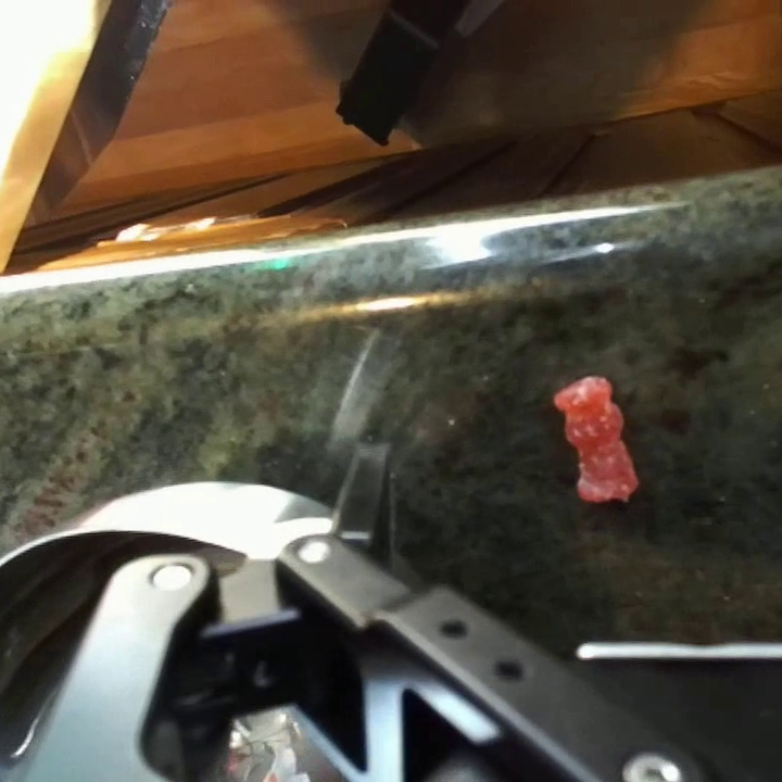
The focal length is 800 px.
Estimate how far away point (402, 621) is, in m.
0.092
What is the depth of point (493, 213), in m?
0.186
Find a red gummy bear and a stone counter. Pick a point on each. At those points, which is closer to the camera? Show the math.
Red gummy bear: at (597, 440), depth ≈ 17.9 cm
Stone counter: at (24, 433), depth ≈ 22.4 cm
Comparison: 17.9 < 22.4
Answer: red gummy bear
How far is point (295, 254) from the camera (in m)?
0.197
